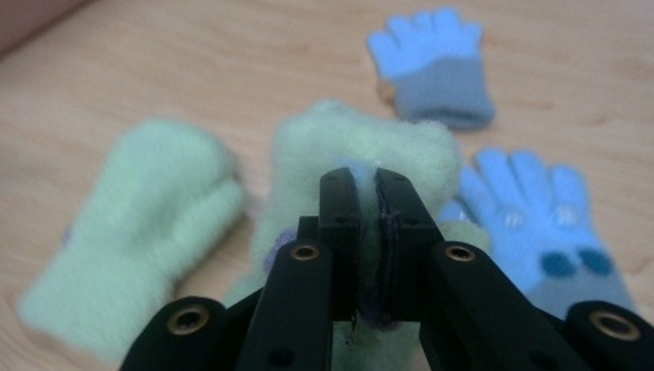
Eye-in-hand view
Give me the depth of the surface at [538, 23]. Answer in a sentence.
=> Looking through the camera, the surface at [538, 23] is about 28.8 centimetres away.
What's the 3D distance the surface at [58, 96] to the surface at [538, 23]? Answer in a sentence.
=> Between the surface at [58, 96] and the surface at [538, 23], the distance is 37.3 centimetres.
Check which of the surface at [287, 280] and the surface at [562, 253] is farther from the camera. Answer in a sentence.
=> Of the pair the surface at [287, 280] and the surface at [562, 253], the one farther out is the surface at [562, 253].
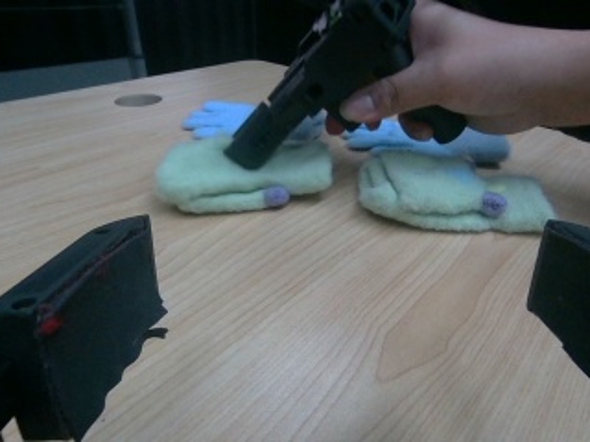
Give me the depth of the surface at [172, 35]. Answer in a sentence.
=> Looking through the camera, the surface at [172, 35] is about 162.3 centimetres away.
What's the 3D distance the surface at [190, 30] to the surface at [417, 164]? Answer in a sentence.
=> Between the surface at [190, 30] and the surface at [417, 164], the distance is 162.4 centimetres.
Check which of the surface at [329, 32] and the surface at [190, 30] is farther from the camera. Answer in a sentence.
=> Of the pair the surface at [329, 32] and the surface at [190, 30], the one farther out is the surface at [190, 30].
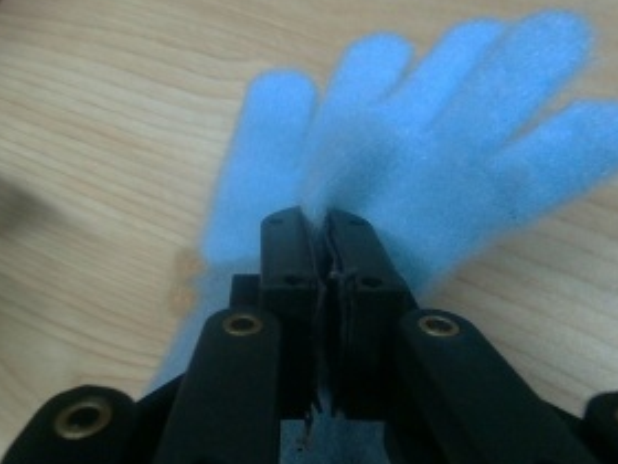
Give me the depth of the surface at [186, 182]. Answer in a sentence.
=> Looking through the camera, the surface at [186, 182] is about 16.6 centimetres away.
What's the 3D distance the surface at [47, 290] to the surface at [526, 230]? Answer in a sentence.
=> Between the surface at [47, 290] and the surface at [526, 230], the distance is 15.2 centimetres.
Check which of the surface at [279, 306] and the surface at [526, 230] is farther from the camera. Answer in a sentence.
=> Of the pair the surface at [279, 306] and the surface at [526, 230], the one farther out is the surface at [526, 230].
